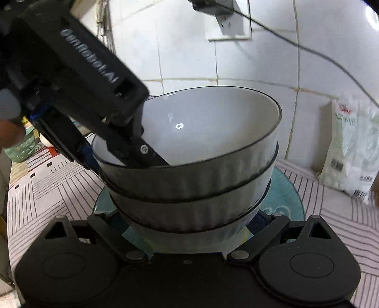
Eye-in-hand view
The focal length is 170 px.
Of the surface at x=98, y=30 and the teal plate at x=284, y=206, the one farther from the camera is the surface at x=98, y=30.
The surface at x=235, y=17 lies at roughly nineteen centimetres from the camera.
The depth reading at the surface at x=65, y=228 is six centimetres.
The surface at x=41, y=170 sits thirty centimetres from the camera.
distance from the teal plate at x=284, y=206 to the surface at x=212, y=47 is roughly twenty-seven centimetres
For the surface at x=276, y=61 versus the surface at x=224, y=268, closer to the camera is the surface at x=224, y=268.
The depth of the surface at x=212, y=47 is twenty-five centimetres.
